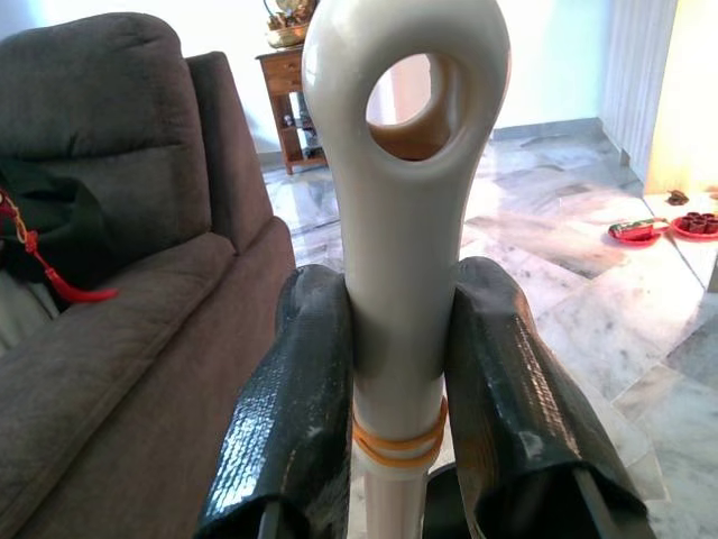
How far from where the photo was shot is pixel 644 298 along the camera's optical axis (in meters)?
1.307

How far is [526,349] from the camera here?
6.7cm

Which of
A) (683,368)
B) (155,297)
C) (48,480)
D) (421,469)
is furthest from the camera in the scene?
(683,368)

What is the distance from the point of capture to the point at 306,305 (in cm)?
8.1

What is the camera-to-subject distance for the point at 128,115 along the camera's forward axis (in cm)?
80.9

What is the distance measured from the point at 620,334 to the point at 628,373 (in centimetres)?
14.4

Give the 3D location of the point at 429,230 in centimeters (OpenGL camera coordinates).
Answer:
(1.0, 0.6, -7.2)

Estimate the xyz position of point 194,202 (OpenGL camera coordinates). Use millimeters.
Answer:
(-318, 122, -863)

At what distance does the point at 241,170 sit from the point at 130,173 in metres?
0.214

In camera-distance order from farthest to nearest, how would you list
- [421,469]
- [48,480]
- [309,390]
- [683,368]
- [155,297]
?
[683,368]
[155,297]
[48,480]
[421,469]
[309,390]

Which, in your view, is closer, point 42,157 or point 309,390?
point 309,390

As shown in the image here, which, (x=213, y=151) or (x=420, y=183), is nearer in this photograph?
(x=420, y=183)

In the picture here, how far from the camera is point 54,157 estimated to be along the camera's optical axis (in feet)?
2.780

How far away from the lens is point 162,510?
0.688 m

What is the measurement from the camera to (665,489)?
84.3 cm

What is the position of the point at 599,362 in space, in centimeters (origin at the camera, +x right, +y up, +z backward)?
(58.4, -23.5, -113.6)

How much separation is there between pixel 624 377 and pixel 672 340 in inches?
7.60

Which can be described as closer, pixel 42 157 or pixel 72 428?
pixel 72 428

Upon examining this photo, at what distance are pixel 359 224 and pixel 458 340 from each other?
0.026 m

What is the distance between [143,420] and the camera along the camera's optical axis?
645mm

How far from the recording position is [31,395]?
54.3 centimetres

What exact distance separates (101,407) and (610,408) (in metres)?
0.987

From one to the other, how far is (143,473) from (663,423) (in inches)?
38.89
